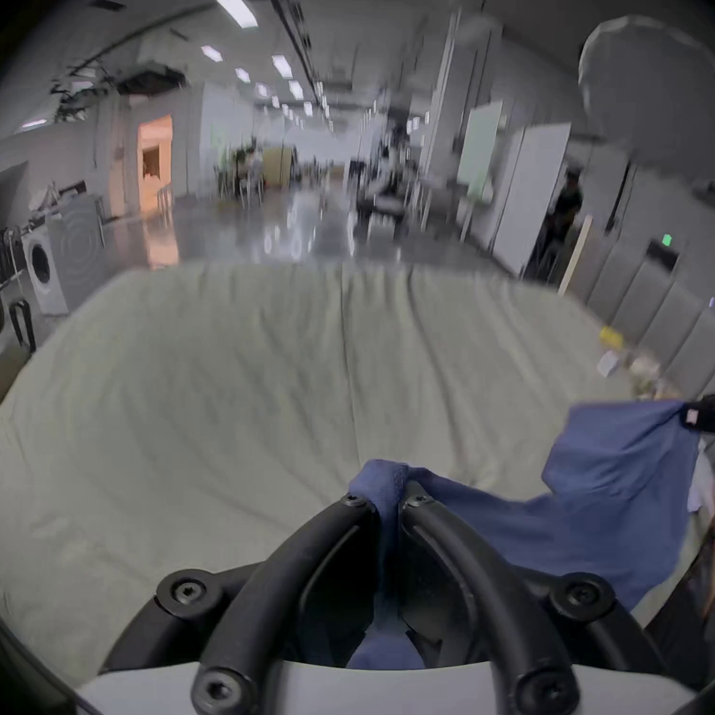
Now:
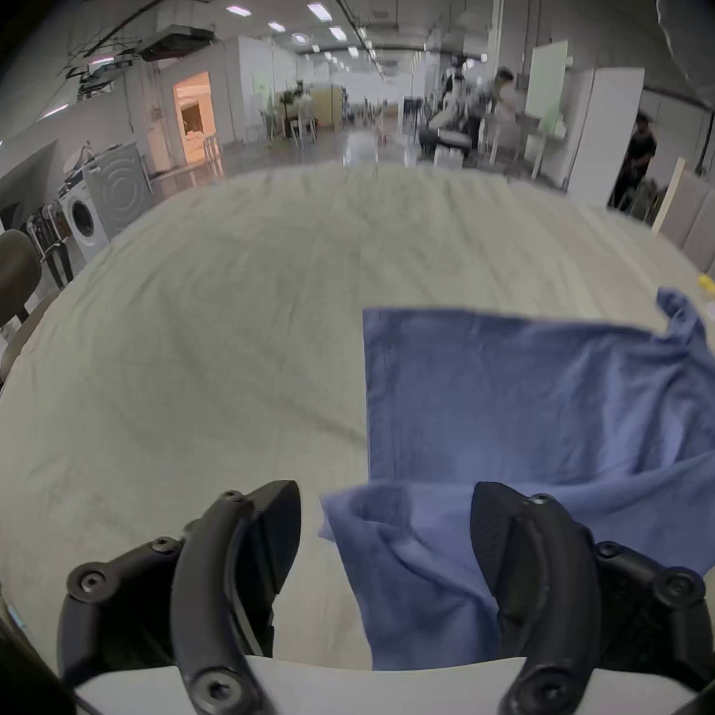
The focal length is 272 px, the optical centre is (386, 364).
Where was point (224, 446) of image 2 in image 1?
[179, 508]
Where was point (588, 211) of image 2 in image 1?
[483, 291]
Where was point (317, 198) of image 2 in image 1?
[240, 308]
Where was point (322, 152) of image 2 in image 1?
[267, 214]
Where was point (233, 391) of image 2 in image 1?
[182, 475]
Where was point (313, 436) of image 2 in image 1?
[229, 504]
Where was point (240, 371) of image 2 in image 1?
[186, 462]
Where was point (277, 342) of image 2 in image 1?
[207, 444]
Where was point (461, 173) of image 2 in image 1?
[368, 268]
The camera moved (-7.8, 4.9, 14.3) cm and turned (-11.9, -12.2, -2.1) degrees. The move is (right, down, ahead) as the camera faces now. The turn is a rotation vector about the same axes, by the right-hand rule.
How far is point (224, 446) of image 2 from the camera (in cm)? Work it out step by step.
In image 1: (179, 508)
Lens distortion: too large to triangulate
Depth ≈ 16.4 cm
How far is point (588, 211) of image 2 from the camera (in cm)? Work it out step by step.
In image 1: (483, 291)
Lens distortion: too large to triangulate
Depth ≈ 57.2 cm
